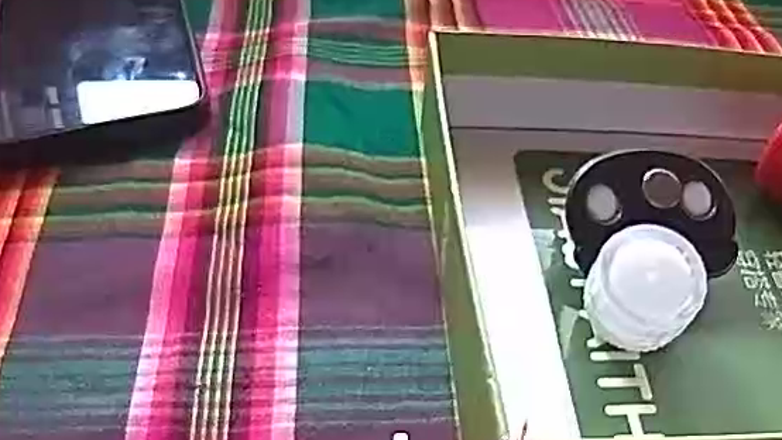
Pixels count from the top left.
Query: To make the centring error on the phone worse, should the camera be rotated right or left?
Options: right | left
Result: right
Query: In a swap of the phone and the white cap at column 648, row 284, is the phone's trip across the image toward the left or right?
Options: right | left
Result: right
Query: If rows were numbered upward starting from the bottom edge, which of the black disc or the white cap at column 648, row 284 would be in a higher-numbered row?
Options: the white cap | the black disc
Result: the black disc
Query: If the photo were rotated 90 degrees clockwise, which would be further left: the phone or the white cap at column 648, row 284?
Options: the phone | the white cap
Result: the white cap
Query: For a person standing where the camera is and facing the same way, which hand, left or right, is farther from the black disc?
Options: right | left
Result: left
